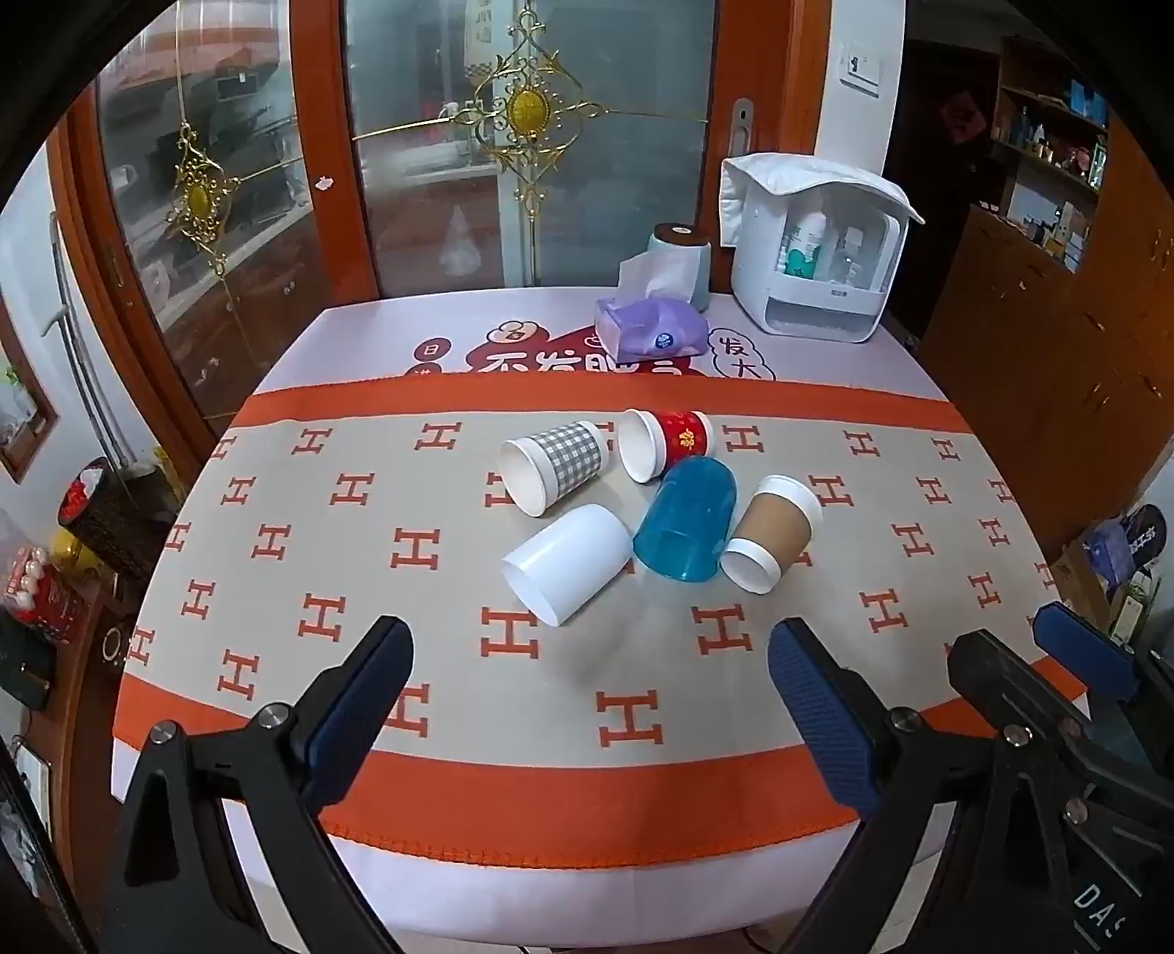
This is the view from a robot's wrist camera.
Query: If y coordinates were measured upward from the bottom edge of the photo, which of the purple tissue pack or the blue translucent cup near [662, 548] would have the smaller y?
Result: the blue translucent cup
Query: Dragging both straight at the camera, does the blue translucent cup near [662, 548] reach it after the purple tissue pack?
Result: no
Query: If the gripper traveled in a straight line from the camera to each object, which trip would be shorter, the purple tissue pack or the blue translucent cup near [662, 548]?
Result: the blue translucent cup
